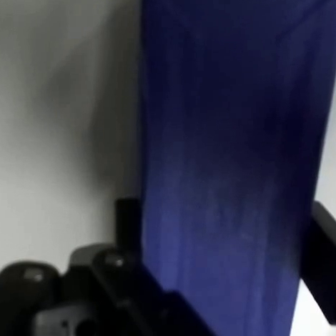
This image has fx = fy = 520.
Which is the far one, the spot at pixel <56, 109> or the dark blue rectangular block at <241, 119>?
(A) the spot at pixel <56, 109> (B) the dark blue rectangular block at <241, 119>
A
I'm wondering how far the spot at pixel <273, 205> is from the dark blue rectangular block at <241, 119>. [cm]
2.7 cm.
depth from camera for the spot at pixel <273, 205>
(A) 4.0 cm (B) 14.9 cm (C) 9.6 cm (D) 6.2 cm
B
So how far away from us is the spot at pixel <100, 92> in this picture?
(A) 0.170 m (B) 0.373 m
A
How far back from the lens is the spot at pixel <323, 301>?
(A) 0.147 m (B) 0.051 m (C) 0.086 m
A
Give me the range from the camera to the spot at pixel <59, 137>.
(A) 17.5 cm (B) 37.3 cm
A
